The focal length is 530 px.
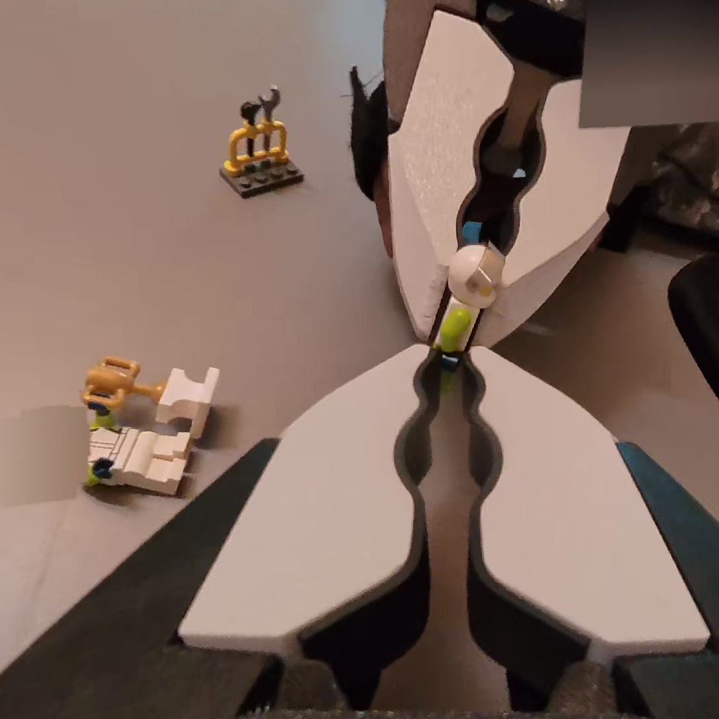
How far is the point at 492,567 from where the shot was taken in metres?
0.068

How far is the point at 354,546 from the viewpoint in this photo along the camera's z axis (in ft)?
0.243

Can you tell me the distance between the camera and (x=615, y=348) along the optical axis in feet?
0.778

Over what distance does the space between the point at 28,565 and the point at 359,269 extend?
0.150 metres

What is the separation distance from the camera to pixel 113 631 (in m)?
0.067

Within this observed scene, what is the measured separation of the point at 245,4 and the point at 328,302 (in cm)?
22.3

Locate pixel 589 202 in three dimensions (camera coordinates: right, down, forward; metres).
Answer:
(0.065, -0.044, 0.143)

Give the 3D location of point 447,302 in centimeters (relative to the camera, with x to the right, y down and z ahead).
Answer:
(2.5, -1.5, 14.4)

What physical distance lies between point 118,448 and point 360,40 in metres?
0.297

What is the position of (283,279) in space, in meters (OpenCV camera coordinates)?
(-0.027, -0.031, 0.224)

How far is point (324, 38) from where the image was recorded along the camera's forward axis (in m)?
0.340

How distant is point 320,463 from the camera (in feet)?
0.297

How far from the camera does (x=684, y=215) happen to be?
289mm

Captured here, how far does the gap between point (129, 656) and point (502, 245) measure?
0.127 meters

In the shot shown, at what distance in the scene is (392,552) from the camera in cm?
7.3

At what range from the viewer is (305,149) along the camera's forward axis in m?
0.275
